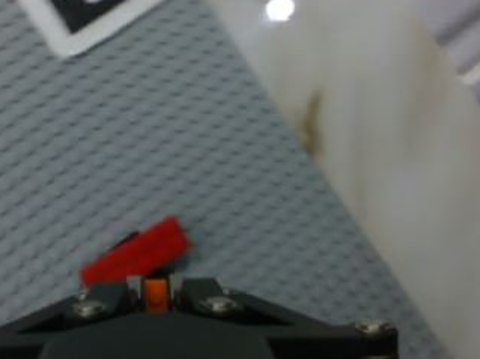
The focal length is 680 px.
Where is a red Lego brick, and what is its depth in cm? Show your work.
Location: (160, 244)
Edge pixels: (87, 286), (183, 231)
Apparent span = sqrt((183 - 87)^2 + (286 - 231)^2) = 111 px
Actual span: about 4.8 cm
Depth = focal length * actual span / apparent span = 680 * 4.8 / 111 = 29.4 cm
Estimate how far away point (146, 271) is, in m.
0.30
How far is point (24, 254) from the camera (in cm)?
31.1
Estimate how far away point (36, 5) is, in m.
0.32
